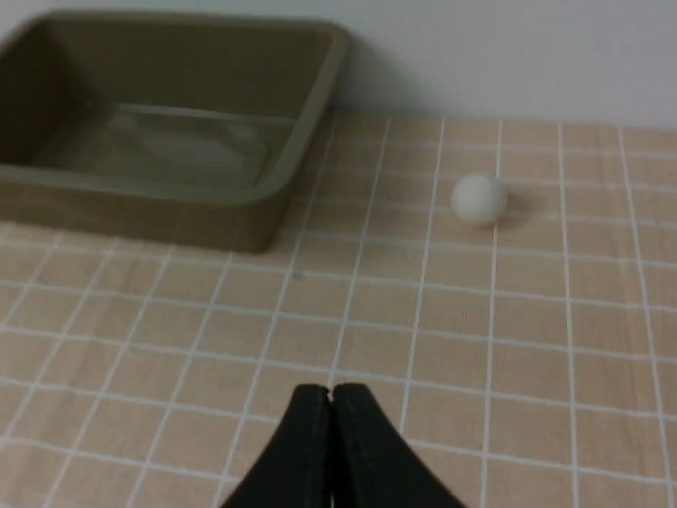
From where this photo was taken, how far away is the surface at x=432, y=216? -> It's 49.8 centimeters away.
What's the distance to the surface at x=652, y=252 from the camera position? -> Close to 46.0 centimeters.
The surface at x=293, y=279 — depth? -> 46.3 centimeters.
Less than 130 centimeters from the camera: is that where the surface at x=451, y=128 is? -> yes
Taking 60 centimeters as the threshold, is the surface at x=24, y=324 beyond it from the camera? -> no
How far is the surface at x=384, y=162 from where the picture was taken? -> It's roughly 54.5 centimeters from the lens.
